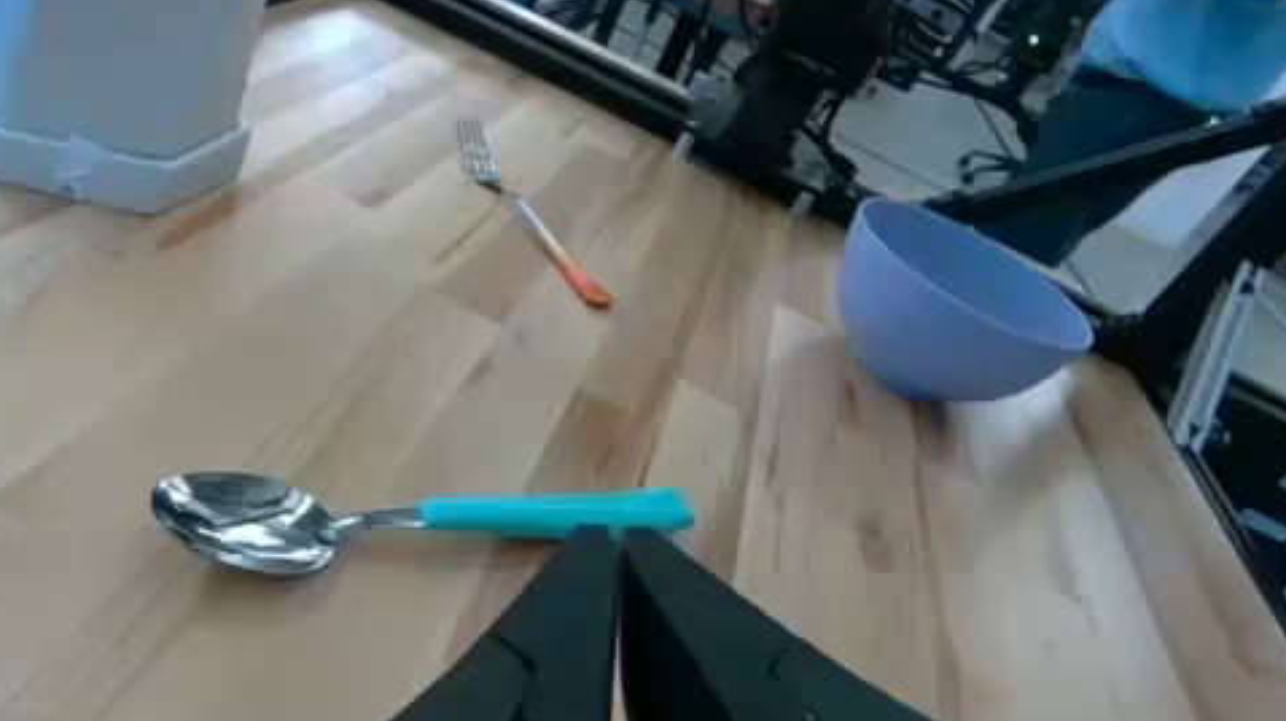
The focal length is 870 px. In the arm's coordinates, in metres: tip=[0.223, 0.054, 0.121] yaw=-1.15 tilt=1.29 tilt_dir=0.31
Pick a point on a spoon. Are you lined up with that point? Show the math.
Spoon: at (410, 517)
Spot straight below the gripper: below the image
Offset right in the image ≈ -0.012 m
Offset up in the image ≈ 0.135 m
Image right, in the arm's axes = (cos(yaw), sin(yaw)) = (cos(-1.15), sin(-1.15)) = (0.408, -0.913)
Image up, in the arm's axes = (-sin(yaw), cos(yaw)) = (0.913, 0.408)
Move = offset right × image right + offset up × image up = -0.012 × (0.408, -0.913) + 0.135 × (0.913, 0.408) = (0.118, 0.066) m
New position = tip + move = (0.223, 0.054) + (0.118, 0.066) = (0.341, 0.120) m
Length of the move = √(0.118² + 0.066²) = 0.135 m
Lined up (within 0.02 m)? 0.135 ≥ 0.02, so no
